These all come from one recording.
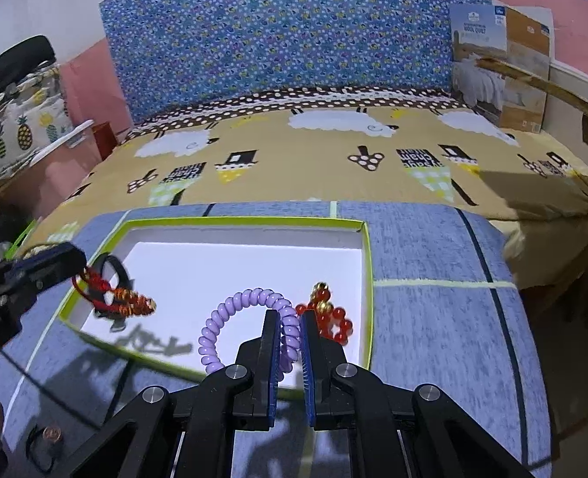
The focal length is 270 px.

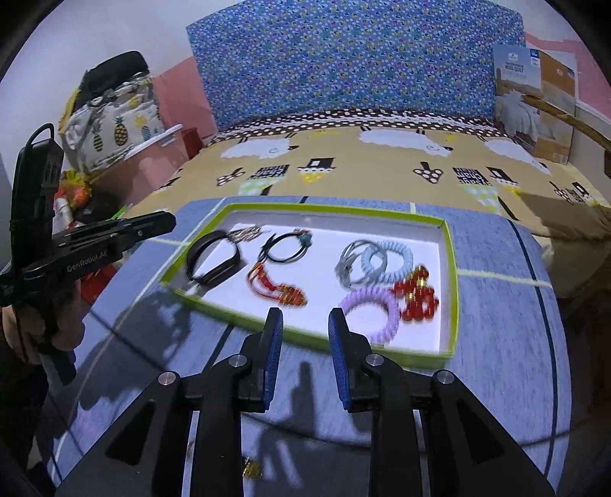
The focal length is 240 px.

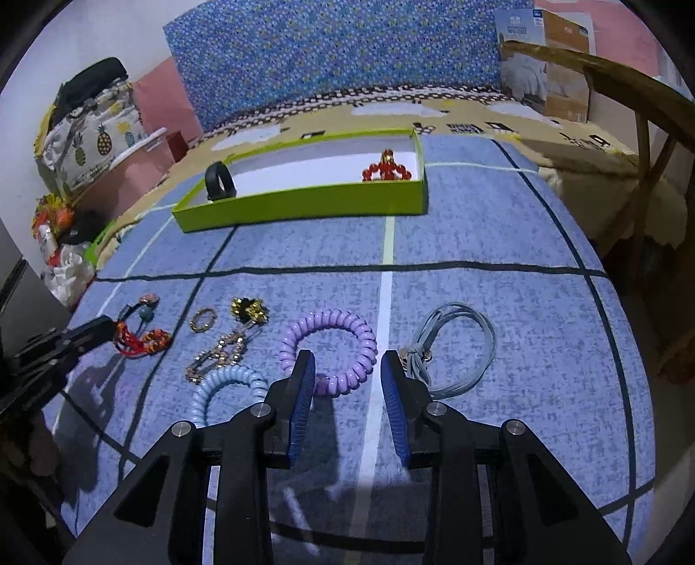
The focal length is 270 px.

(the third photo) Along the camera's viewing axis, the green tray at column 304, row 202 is 0.225 m out.
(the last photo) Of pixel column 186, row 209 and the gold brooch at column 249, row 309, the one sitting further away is pixel column 186, row 209.
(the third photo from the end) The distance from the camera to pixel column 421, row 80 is 1.035 m.
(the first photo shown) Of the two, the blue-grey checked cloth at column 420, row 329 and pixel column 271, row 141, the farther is pixel column 271, row 141.
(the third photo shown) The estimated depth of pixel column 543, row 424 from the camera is 0.094 m.
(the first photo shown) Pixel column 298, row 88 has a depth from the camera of 1.118 m.
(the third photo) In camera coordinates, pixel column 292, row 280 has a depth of 0.189 m.
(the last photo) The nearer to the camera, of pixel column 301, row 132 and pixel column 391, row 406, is pixel column 391, row 406.
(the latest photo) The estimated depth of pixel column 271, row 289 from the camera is 0.187 m.
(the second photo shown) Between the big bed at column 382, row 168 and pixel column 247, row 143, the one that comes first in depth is the big bed at column 382, row 168.
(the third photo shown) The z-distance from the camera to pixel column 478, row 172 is 0.251 m.
